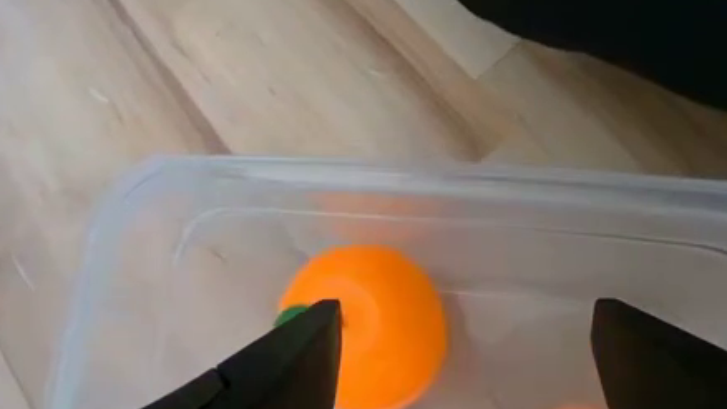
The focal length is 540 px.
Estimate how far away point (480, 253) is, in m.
0.20
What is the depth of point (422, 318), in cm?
16.4
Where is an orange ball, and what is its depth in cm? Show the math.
Position in the image: (367, 326)
Edges: (325, 251), (418, 398)
Apparent size = √((418 - 325)² + (398 - 251)²) = 174 px
Physical size ≈ 5.4 cm
Depth = focal length · physical size / apparent size = 540 · 5.4 / 174 = 16.8 cm
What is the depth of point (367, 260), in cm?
16.7
